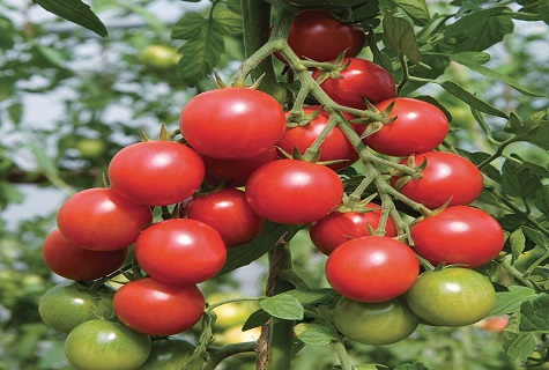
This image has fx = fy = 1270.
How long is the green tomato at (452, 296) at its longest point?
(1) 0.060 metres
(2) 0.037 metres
2
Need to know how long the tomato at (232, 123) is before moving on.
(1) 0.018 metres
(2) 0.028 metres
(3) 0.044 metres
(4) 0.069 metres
3
